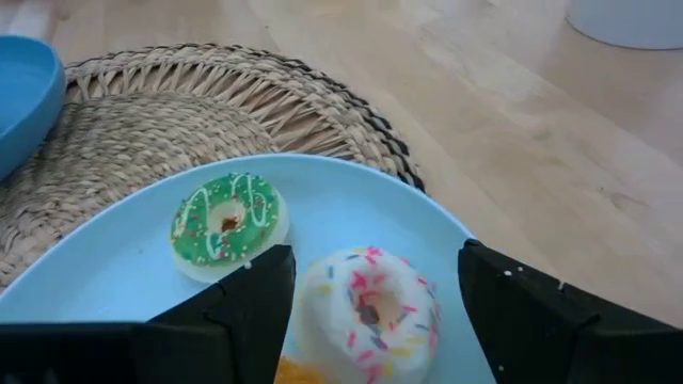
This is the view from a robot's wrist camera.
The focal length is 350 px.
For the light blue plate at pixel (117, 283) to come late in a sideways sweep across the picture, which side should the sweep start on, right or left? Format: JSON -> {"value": "right"}
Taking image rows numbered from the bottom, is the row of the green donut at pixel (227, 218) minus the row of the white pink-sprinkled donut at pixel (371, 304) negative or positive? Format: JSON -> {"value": "positive"}
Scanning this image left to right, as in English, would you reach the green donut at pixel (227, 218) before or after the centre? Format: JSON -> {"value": "before"}
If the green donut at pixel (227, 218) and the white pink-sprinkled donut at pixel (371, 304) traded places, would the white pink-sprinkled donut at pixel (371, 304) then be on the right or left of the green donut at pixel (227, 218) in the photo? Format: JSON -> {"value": "left"}
